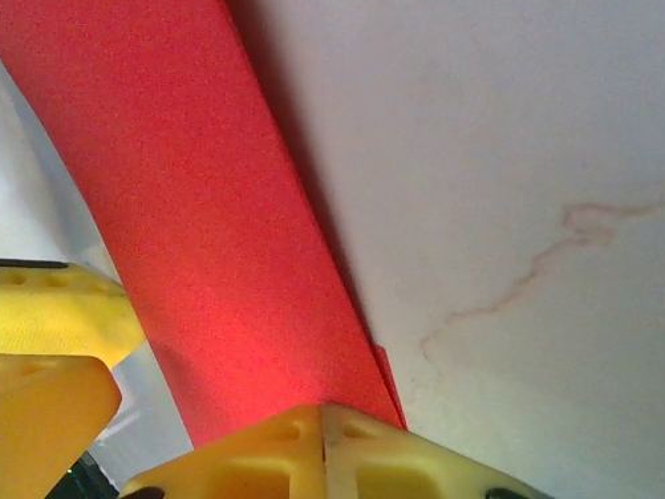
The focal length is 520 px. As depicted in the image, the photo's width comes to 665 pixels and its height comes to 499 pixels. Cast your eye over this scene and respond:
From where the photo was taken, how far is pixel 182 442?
0.630 feet

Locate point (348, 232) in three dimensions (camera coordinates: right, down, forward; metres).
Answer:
(0.002, -0.002, 0.070)

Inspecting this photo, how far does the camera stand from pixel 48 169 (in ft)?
0.549

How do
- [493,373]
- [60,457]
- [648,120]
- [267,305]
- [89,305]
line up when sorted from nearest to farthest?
[648,120]
[493,373]
[267,305]
[60,457]
[89,305]

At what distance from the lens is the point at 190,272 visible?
110mm

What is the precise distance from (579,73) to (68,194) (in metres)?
0.160

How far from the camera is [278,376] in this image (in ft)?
0.333

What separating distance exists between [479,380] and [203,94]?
0.056 meters

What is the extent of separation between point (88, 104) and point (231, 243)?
4.9 cm

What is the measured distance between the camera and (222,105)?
7.6cm

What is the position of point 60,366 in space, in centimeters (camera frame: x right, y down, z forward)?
(-6.1, 2.7, 11.5)

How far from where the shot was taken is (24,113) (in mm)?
161

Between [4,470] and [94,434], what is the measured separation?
0.065ft

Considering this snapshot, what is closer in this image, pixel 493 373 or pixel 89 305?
pixel 493 373

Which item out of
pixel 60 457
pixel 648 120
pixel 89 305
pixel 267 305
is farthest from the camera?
pixel 89 305

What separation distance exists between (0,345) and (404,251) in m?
0.145

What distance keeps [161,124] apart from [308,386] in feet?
0.177

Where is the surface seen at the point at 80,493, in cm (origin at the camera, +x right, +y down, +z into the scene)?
(-21.7, 20.9, 44.0)

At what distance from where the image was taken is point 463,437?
70 mm

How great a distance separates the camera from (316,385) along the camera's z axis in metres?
0.092

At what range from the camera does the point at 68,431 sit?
11.5 cm

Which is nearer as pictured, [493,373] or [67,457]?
[493,373]

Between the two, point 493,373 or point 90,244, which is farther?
point 90,244
